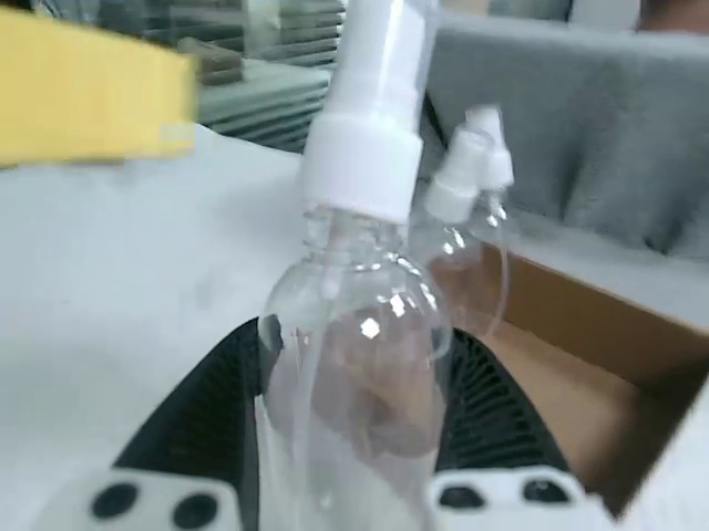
Of the two, the point at 70,178 and the point at 40,410, the one nearest the camera is the point at 40,410.
The point at 265,172 is farther from the camera than the point at 480,83 by 11.0 in.
The camera sees the point at 318,304 at a depth of 4.1 in.
